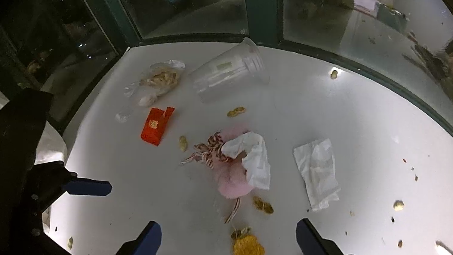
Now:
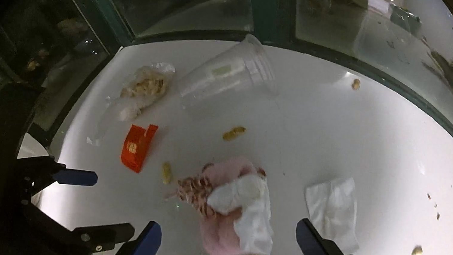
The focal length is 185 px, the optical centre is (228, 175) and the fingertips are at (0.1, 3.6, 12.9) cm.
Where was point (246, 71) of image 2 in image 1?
[244, 66]
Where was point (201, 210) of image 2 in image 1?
[214, 162]
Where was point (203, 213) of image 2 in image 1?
[216, 163]
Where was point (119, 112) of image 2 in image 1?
[140, 98]
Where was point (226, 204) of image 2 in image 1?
[235, 150]
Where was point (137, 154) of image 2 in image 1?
[157, 129]
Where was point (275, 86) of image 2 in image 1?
[267, 77]
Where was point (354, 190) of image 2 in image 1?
[331, 148]
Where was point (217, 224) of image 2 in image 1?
[228, 167]
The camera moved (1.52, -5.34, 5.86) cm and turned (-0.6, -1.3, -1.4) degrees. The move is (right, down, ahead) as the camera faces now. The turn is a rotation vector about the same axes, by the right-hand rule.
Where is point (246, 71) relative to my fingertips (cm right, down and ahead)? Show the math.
In image 1: (244, 66)
Lens distortion: too large to triangulate
Estimated depth ~ 18.6 cm
Right of the camera ~ 2.1 cm
Down from the camera ~ -11.8 cm
Offset = (right, down, depth) - fingertips = (2.1, -11.8, 18.6) - (0.1, 3.6, 12.9) = (2.0, -15.4, 5.7) cm
Between the fingers? no
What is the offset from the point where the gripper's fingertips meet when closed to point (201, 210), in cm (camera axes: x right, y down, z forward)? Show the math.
In image 1: (214, 162)
Lens distortion: small
Corrected for the turn = (214, 162) rotated by (0.6, 1.3, 1.4) degrees = (219, 160)
Disparity in y = 160 - 210 = -50 px
Pixels from centre = 160 - 175 = -15 px
Depth = (focal length * move down - pixels from centre * move ahead) / disparity = (185 * (-5.34) - (-15) * 5.86) / (-50) = (-987.9 - (-87.9)) / (-50) = -900 / (-50) = 18.0 cm
Right of the camera = (x - centre x) * depth / focal length = (201 - 228) * 18.0 / 185 = -2.6 cm
Down from the camera = (y - centre y) * depth / focal length = (210 - 175) * 18.0 / 185 = 3.4 cm
Offset = (right, down, depth) - fingertips = (-2.6, 3.4, 18.0) - (0.1, 3.6, 12.9) = (-2.7, -0.2, 5.1) cm
Between the fingers? no
